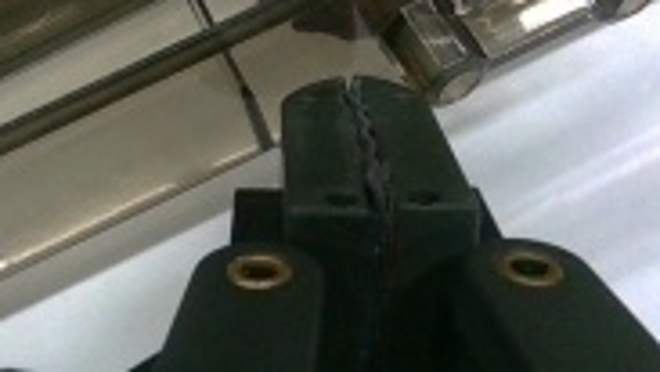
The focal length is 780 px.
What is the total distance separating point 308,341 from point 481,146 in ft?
0.27

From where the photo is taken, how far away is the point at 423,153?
87 millimetres

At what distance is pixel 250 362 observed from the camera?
0.204 feet

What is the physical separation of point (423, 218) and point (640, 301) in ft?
0.20

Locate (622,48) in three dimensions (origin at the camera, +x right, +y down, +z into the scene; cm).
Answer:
(5.2, -2.5, 14.3)

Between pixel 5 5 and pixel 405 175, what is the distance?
0.12 m

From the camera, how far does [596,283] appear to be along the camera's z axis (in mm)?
74

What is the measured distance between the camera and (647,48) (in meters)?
0.14

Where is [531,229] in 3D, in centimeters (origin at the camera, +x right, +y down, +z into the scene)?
(3.2, 0.7, 13.0)

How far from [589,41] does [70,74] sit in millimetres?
103

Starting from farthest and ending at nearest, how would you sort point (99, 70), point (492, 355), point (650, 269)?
point (99, 70) > point (650, 269) > point (492, 355)

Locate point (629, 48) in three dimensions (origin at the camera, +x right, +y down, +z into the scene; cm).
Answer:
(5.4, -2.5, 14.3)

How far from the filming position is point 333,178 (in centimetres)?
8.3

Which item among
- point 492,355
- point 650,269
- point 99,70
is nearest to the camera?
point 492,355

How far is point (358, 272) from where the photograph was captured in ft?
0.26

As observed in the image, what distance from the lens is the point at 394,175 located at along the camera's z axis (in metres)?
0.08

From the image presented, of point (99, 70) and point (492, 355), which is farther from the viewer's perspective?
point (99, 70)

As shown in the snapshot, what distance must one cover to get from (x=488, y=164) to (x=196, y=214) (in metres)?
0.05

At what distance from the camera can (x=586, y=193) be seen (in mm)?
132

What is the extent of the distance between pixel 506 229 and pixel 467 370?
0.06m

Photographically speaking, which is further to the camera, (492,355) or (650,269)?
(650,269)

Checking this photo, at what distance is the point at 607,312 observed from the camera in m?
0.07

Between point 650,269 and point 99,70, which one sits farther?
point 99,70
